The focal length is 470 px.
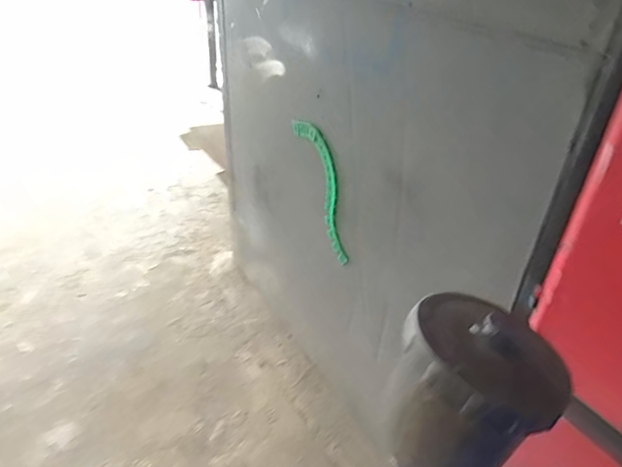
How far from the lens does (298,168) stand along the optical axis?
62.19 inches

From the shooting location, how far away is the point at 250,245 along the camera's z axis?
1954 mm

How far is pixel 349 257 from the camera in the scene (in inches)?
52.45

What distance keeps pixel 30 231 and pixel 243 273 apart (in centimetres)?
109.4

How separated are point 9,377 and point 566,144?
187.5 centimetres

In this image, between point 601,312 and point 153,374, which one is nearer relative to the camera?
point 601,312

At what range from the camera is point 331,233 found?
1388 mm

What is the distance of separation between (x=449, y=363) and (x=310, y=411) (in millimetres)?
1469

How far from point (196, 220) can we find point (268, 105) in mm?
1117

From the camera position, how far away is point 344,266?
1376mm

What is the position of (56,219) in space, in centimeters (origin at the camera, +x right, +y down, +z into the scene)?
(-127.1, -7.0, 236.6)

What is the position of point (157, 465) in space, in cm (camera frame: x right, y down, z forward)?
(-46.1, 69.7, 142.0)

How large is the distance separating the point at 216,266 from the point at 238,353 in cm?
54.6

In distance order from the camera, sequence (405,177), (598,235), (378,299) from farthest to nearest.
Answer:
1. (378,299)
2. (405,177)
3. (598,235)

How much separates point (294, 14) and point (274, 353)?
115.5cm

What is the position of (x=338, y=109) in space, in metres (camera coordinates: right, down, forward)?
(0.069, -0.310, 1.188)

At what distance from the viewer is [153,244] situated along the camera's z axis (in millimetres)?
2393

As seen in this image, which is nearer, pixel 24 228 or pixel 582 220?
pixel 582 220

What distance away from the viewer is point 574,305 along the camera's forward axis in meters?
0.740

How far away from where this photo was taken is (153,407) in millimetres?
1654

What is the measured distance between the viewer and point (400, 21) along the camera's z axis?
3.082ft

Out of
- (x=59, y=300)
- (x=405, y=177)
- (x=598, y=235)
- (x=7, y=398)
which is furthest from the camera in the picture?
(x=59, y=300)

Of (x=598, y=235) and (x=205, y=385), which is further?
(x=205, y=385)
